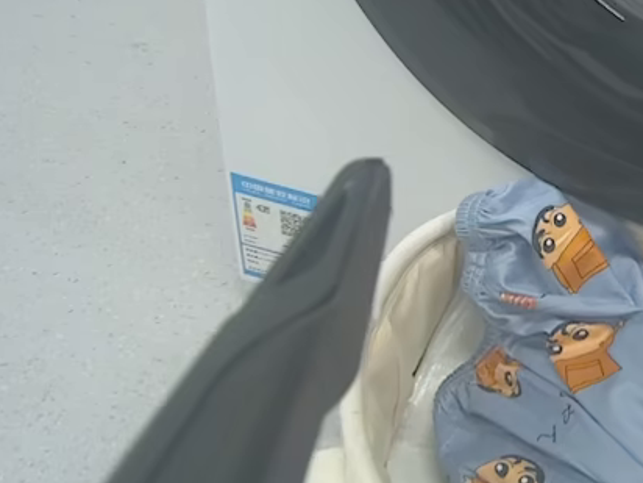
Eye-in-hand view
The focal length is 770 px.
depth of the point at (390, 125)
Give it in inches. 18.8
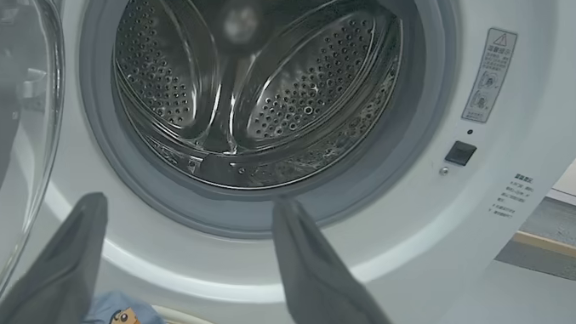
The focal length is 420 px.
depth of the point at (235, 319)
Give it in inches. 19.5
